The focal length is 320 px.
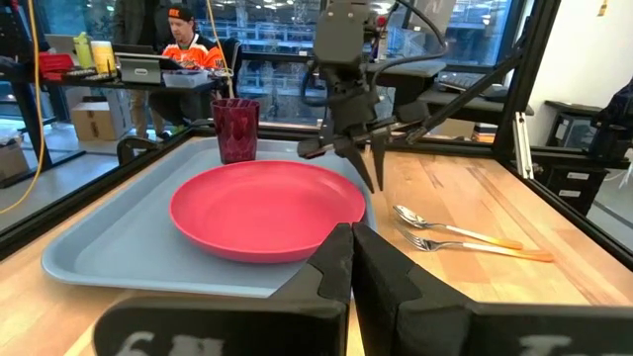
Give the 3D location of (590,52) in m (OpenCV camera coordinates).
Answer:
(2.107, -0.995, 2.457)

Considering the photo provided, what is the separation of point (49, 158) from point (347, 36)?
3162 millimetres

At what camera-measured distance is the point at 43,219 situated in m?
0.395

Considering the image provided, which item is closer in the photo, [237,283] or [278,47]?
[237,283]

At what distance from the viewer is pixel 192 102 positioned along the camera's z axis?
2.086 m

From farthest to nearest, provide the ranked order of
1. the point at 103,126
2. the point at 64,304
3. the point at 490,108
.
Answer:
1. the point at 103,126
2. the point at 490,108
3. the point at 64,304

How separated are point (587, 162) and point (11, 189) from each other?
3.155 m

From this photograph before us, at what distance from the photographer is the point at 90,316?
0.282m

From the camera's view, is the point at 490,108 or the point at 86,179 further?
the point at 86,179

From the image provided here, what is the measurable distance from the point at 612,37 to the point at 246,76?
3.140 meters

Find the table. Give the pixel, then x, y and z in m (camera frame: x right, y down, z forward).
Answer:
(475,213), at (0.253, 0.052, 0.517)

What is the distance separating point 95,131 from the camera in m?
2.971

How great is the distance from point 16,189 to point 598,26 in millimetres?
4410

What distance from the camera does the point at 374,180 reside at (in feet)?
1.970

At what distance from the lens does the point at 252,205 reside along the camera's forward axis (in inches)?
19.12

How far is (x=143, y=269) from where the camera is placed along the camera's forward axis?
0.344m

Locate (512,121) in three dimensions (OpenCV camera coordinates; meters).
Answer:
(0.445, -0.138, 0.730)

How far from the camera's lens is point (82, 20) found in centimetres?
310.1
